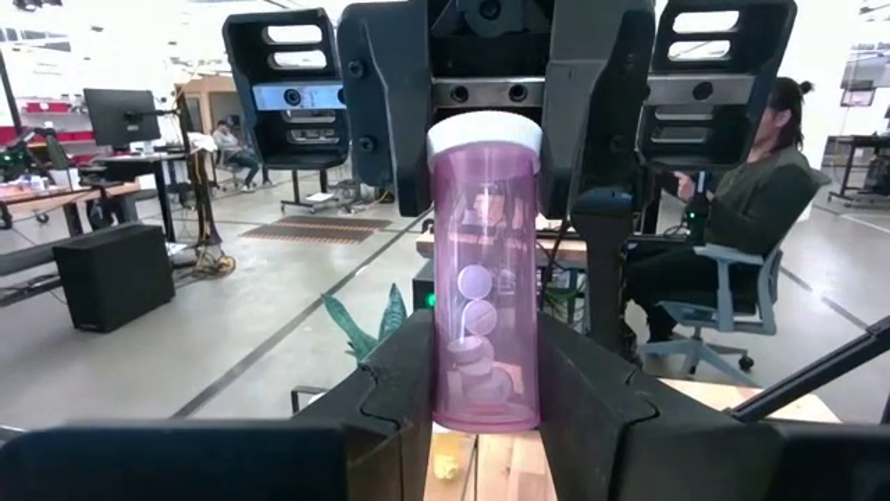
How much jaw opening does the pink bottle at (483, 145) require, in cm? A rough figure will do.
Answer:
Around 2 cm, I'd say.
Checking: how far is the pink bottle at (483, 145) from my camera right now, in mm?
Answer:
The depth is 99 mm.
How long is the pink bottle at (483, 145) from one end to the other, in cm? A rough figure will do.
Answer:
It measures roughly 7 cm.
